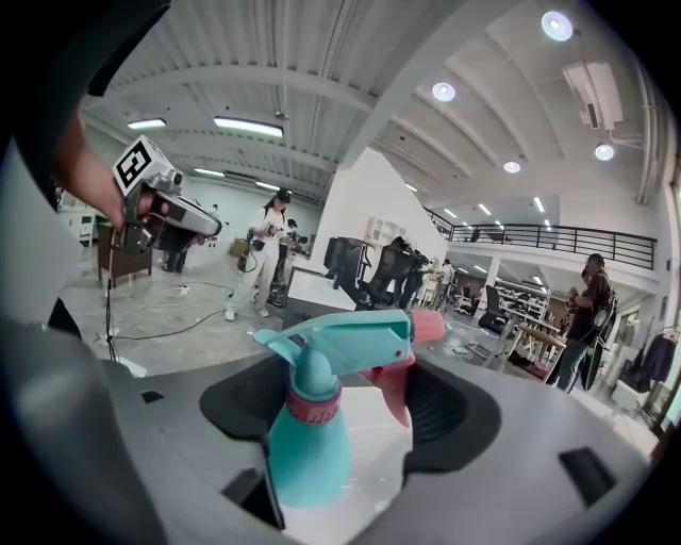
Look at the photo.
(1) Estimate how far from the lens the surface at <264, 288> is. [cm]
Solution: 205.0 centimeters.
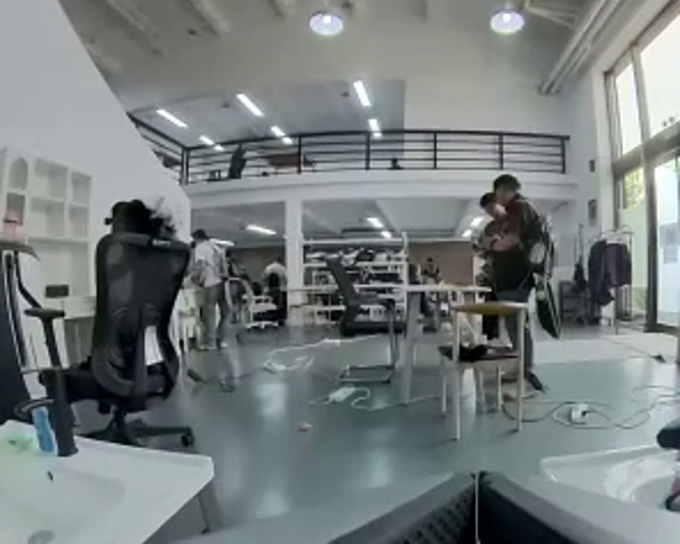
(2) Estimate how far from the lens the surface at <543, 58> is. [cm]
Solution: 576.2 centimeters.
